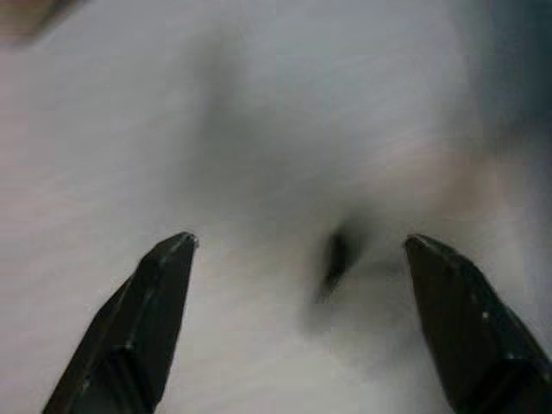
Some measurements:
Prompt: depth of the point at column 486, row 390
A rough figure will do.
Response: Approx. 71 mm.

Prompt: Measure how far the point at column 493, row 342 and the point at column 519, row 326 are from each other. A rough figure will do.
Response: Approx. 8 mm.

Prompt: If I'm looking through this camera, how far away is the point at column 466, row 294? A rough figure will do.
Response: Approx. 79 mm.

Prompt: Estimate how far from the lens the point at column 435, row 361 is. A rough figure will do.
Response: Approx. 91 mm.

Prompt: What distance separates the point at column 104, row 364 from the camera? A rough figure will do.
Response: Approx. 63 mm.

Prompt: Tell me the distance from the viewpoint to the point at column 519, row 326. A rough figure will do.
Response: Approx. 72 mm.

